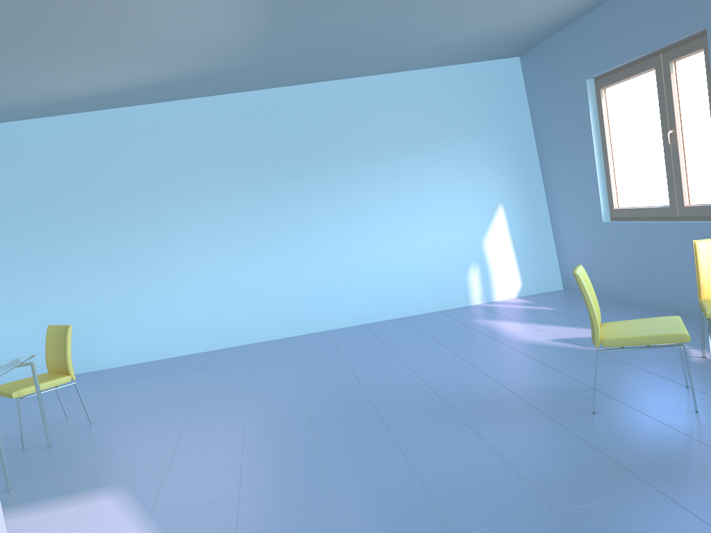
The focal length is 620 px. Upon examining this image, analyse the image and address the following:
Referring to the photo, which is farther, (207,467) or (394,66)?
(394,66)

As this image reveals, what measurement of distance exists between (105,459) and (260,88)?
3.92 meters

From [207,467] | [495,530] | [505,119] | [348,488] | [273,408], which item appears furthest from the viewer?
[505,119]

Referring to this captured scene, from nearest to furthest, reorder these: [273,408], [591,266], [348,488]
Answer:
1. [348,488]
2. [273,408]
3. [591,266]

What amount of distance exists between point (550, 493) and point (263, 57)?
3965mm

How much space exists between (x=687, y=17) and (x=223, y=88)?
3896 mm

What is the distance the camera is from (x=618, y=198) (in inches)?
212

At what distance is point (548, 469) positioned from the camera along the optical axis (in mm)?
2545

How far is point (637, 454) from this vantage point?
2.55m

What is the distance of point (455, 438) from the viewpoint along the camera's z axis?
301 cm

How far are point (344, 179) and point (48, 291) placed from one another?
308 cm

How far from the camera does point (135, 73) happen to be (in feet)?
16.0

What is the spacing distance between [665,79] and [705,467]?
124 inches

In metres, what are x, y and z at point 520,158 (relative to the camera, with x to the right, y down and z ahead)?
(1.74, -1.14, 6.51)

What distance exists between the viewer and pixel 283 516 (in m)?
2.50

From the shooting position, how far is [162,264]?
6.05 m

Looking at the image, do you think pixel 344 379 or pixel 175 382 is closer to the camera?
pixel 344 379

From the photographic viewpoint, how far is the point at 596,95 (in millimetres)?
5373

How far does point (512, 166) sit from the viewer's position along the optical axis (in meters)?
6.49

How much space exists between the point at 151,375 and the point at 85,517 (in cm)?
274

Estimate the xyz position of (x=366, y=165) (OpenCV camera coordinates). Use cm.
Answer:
(11, -103, 629)

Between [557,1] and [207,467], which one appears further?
[557,1]

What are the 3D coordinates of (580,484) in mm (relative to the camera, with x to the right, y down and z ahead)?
(869, 845, 2382)
